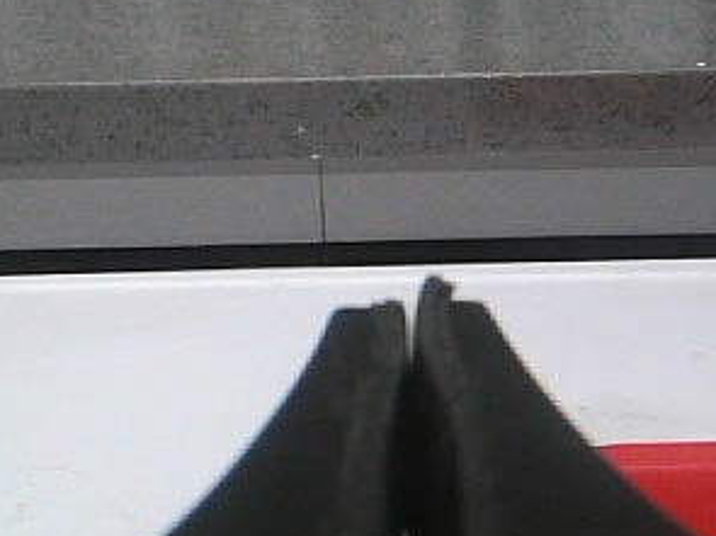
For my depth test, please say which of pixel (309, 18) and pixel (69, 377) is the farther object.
It's pixel (309, 18).
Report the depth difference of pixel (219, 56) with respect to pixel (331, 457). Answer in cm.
by 48.6 cm
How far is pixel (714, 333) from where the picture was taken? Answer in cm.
Estimated at 51.8 cm.
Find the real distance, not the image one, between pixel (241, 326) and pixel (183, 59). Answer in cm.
roughly 13.7 cm
